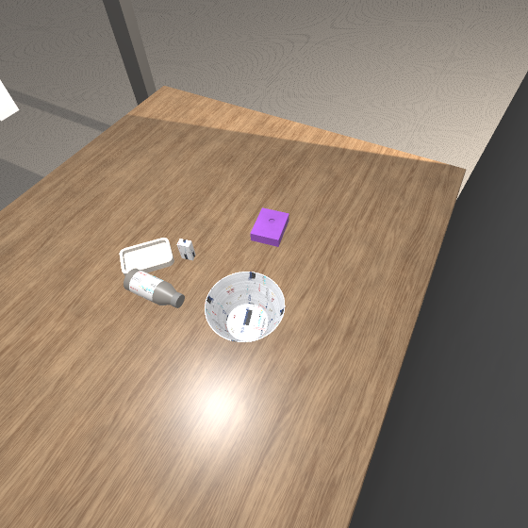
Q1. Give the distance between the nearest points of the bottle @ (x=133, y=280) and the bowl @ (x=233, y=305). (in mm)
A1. 75

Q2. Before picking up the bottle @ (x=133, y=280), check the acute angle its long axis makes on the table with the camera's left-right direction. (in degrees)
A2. 27

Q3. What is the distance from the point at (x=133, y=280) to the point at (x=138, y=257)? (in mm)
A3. 99

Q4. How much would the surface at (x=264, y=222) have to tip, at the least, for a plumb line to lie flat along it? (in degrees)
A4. 89

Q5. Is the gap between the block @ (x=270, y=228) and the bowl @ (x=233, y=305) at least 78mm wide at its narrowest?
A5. yep

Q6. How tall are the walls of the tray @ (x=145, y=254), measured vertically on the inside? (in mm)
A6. 10

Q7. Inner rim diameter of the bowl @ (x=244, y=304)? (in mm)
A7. 144

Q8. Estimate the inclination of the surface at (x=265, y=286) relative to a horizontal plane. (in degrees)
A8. 66

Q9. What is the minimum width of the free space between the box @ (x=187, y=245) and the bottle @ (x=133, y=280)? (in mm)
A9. 80

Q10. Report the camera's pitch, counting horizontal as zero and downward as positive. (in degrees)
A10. 54

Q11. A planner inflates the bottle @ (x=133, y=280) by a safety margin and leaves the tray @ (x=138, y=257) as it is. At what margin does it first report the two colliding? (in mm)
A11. 8

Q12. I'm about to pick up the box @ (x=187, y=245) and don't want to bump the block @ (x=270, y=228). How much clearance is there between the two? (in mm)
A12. 132

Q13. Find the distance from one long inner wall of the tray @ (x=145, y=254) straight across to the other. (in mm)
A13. 61

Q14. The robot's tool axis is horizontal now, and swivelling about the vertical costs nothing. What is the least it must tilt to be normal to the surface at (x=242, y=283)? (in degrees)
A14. 24

